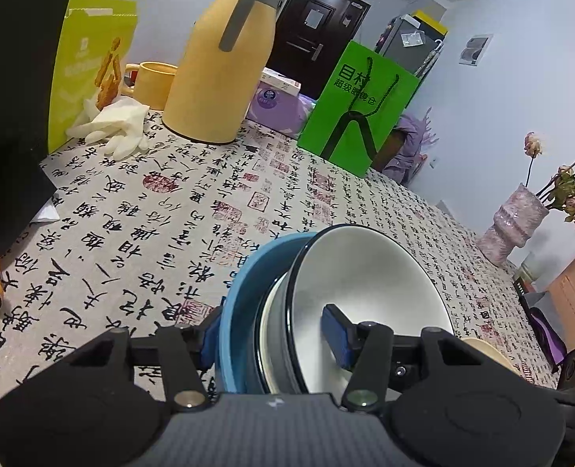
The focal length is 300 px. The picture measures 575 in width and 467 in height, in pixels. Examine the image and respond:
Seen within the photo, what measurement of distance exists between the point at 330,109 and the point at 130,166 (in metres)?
0.447

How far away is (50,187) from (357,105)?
0.589 metres

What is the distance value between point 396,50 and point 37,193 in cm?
336.1

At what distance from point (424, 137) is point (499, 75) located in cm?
92.7

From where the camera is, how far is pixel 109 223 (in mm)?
257

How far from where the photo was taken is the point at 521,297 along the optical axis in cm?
62.0

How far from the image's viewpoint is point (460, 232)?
78.7 centimetres

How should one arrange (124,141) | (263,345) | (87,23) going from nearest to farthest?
1. (263,345)
2. (87,23)
3. (124,141)

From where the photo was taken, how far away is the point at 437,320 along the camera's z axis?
0.155 m

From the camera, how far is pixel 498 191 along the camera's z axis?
126.1cm

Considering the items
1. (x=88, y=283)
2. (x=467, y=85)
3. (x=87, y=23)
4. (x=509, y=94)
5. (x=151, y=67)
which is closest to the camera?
(x=88, y=283)

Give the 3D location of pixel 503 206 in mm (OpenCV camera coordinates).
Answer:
(651, -84, 715)

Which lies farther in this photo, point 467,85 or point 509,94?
point 467,85

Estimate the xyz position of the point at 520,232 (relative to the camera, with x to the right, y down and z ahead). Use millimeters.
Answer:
(677, -8, 661)

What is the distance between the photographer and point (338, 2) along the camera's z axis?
11.978ft

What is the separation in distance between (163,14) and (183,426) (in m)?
3.216

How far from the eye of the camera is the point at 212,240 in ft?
1.014

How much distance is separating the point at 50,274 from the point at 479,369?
27.9 centimetres

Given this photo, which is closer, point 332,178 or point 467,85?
point 332,178

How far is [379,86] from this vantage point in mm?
565

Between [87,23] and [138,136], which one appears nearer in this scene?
[87,23]

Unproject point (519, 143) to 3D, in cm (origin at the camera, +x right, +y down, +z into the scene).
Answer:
(124.5, -48.9, 116.6)

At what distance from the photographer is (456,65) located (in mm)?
2049
